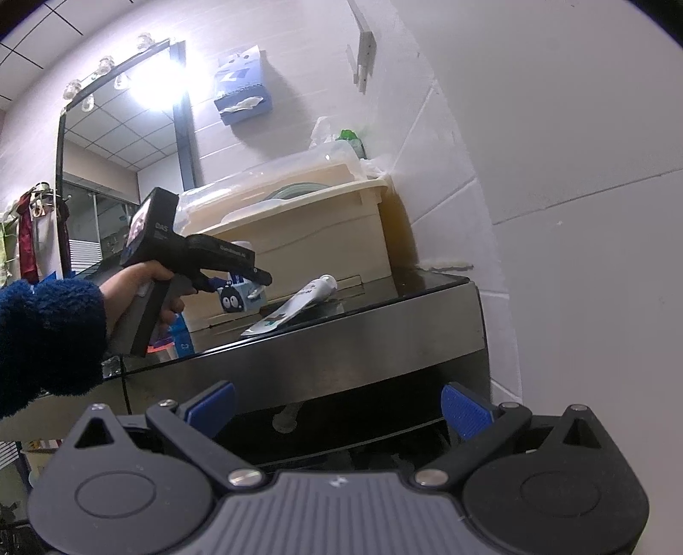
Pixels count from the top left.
Give me the range from the camera to the surface at [564, 391]. Tell me briefly.
=> Around 0.193 m.
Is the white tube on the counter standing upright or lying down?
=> lying down
quick q: the surface at [204, 421] farther from cam than the surface at [264, 339]?
=> no
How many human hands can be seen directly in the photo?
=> one
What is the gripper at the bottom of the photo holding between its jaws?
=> nothing
How distant is the surface at [167, 210] from the desk seen at [299, 354]? Tell me briefly.
=> roughly 0.209 m
Please tell me whether the desk seen at [299, 354] or the surface at [126, 324] is farther from the camera. Tell me briefly.
=> The desk seen at [299, 354] is the more distant one.
